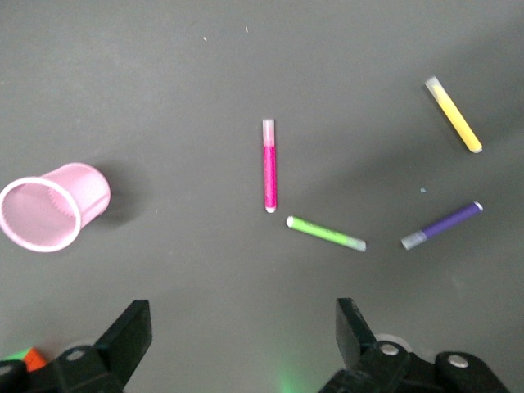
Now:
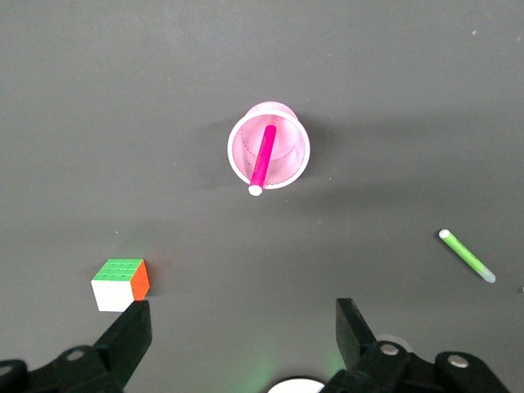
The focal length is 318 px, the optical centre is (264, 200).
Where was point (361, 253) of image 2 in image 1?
[226, 268]
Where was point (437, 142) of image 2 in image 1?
[232, 142]
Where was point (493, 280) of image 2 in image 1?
[364, 247]
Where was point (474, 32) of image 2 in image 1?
[204, 39]
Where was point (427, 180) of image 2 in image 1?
[245, 179]
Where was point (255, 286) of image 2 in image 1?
hidden
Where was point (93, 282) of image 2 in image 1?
out of view
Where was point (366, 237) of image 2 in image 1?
[221, 251]
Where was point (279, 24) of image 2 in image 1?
[34, 99]
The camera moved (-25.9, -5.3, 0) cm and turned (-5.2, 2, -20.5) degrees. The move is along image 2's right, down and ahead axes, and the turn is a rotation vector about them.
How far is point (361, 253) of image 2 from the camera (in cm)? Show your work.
Same point in image 1: (226, 268)
Lens distortion: small
With the camera's turn undone = (226, 268) rotated by (5.2, -2, 20.5) degrees = (199, 220)
Shift in x = 199 − 361 = -162 px
Pixels from centre = 199 − 264 = -65 px
Depth = (focal length × move right − pixels from centre × move ahead) ÷ shift = (318 × (-25.9) − (-65) × 0) ÷ (-162) = (-8236.2 − 0) ÷ (-162) = -8236.2 ÷ (-162) = 50.8 cm
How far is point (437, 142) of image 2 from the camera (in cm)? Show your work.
Same point in image 1: (232, 142)
Lens distortion: small
With the camera's turn undone = (232, 142) rotated by (5.2, -2, 20.5) degrees = (248, 102)
Shift in x = 248 − 437 = -189 px
Pixels from centre = 248 − 264 = -16 px
Depth = (focal length × move right − pixels from centre × move ahead) ÷ shift = (318 × (-25.9) − (-16) × 0) ÷ (-189) = (-8236.2 − 0) ÷ (-189) = -8236.2 ÷ (-189) = 43.6 cm
